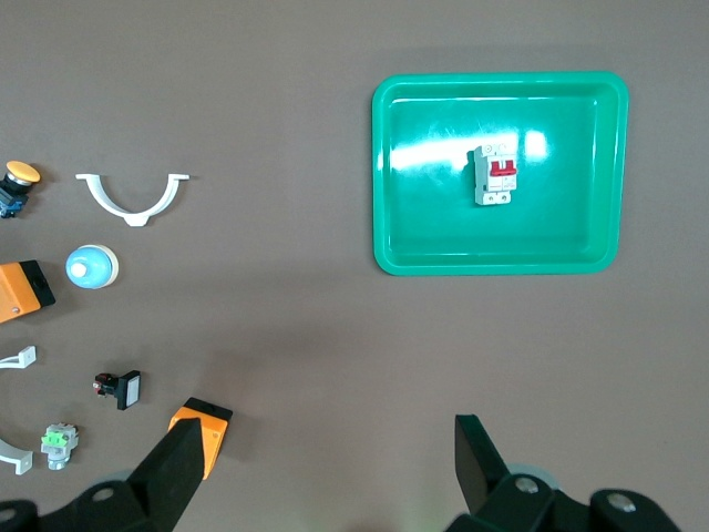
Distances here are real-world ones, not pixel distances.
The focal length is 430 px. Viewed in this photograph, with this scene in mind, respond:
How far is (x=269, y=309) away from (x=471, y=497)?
1.728 feet

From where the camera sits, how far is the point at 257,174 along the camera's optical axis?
23.61 inches

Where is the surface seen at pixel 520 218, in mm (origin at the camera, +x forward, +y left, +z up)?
(601, -229, 69)

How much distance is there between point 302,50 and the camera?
57.4 centimetres

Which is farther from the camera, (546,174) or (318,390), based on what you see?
(318,390)

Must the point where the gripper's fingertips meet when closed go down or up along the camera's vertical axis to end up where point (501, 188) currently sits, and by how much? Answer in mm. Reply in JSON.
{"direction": "up", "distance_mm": 158}

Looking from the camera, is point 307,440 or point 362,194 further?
point 307,440

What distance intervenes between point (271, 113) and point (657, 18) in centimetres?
52.6

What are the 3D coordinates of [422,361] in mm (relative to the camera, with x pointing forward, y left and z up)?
(636, -97, -139)

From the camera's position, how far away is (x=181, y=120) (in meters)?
0.590

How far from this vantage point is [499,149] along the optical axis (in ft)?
1.791

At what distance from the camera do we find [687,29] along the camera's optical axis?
56.1 cm

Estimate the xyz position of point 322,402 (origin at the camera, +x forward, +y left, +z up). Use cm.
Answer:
(64.8, 5.2, -20.4)

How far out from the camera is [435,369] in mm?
637

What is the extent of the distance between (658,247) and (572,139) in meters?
0.200

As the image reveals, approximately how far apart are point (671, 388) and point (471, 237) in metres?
0.382

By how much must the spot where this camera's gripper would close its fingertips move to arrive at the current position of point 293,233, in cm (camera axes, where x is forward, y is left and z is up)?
(44.7, 8.0, 10.9)

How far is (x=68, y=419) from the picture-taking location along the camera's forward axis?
66.0cm

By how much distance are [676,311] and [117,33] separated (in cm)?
87.6

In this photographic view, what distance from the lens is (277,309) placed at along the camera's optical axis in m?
0.628

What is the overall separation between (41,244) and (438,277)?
0.578 m

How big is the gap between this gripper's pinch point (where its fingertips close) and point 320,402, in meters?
0.508

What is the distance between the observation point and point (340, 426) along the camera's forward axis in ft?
2.144

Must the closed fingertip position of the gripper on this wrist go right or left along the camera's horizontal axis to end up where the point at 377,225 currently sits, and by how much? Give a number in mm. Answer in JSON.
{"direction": "right", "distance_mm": 38}

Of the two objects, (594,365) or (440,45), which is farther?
(594,365)
